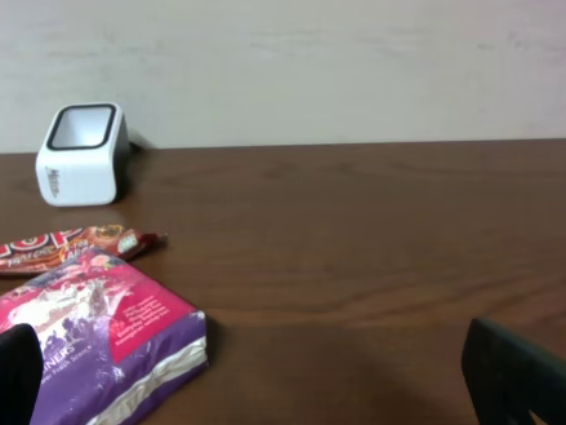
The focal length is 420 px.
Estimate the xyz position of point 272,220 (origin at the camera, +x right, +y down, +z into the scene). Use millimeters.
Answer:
(-12, 8, 445)

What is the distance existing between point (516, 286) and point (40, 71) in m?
0.604

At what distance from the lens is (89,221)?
0.442 m

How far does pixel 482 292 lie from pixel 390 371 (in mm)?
119

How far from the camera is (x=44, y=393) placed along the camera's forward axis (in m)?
0.201

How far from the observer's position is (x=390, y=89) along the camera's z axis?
575 millimetres

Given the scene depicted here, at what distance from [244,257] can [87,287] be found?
0.531 ft

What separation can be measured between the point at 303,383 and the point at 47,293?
0.569 feet

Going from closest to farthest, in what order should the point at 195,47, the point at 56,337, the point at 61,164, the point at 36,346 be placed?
the point at 36,346, the point at 56,337, the point at 61,164, the point at 195,47

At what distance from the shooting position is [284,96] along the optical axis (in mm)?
572

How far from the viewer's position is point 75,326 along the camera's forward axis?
0.748 feet

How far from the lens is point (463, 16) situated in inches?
20.89

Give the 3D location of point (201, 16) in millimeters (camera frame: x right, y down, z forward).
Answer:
(-102, -246, 513)

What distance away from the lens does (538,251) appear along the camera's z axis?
0.402m

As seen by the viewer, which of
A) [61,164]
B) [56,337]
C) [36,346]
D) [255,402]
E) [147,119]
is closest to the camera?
[36,346]

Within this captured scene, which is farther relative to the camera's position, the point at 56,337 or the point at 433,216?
the point at 433,216

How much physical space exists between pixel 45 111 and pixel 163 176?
0.688 ft

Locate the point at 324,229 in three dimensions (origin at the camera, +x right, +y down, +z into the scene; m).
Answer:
(0.041, 0.017, 0.431)

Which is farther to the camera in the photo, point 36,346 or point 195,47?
point 195,47

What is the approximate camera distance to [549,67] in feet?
1.871

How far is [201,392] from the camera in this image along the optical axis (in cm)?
27.0

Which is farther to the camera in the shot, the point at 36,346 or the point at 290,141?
the point at 290,141

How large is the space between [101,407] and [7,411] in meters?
0.155
